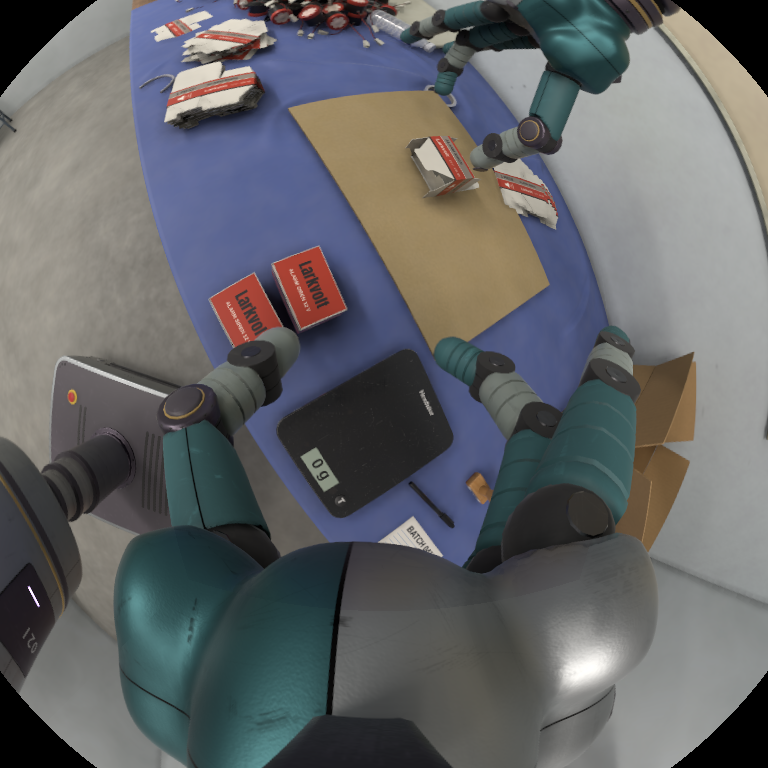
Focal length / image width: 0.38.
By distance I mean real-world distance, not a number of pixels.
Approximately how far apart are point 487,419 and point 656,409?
0.33m

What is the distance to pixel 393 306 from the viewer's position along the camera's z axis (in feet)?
1.32

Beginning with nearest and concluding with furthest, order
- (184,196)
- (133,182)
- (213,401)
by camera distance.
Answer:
(213,401) → (184,196) → (133,182)

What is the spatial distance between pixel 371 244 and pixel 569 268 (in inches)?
19.40

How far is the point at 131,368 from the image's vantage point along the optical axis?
32.78 inches

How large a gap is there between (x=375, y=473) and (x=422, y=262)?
0.32 meters

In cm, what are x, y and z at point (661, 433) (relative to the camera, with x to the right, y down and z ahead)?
(42.5, 7.6, 29.3)

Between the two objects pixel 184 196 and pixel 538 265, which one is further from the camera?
pixel 538 265

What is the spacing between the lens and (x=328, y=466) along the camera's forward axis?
1.206ft

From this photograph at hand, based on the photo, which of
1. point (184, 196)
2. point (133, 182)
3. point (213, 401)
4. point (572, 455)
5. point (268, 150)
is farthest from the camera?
point (133, 182)

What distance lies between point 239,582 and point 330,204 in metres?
0.44

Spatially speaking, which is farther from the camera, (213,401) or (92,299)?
(92,299)

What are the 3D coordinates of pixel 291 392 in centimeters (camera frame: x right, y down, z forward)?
(-12.0, 1.1, 36.2)

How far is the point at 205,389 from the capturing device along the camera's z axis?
0.417 ft

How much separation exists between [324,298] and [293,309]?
3.9 centimetres

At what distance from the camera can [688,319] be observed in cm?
39.7

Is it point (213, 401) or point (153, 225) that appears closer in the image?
point (213, 401)

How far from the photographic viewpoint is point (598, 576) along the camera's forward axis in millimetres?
32

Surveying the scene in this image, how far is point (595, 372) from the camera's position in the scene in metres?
0.10

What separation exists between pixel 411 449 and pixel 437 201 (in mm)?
399

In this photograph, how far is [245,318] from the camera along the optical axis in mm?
293

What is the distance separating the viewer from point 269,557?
0.08 meters

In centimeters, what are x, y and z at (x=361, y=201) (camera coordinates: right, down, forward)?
(-3.3, -26.7, 36.4)
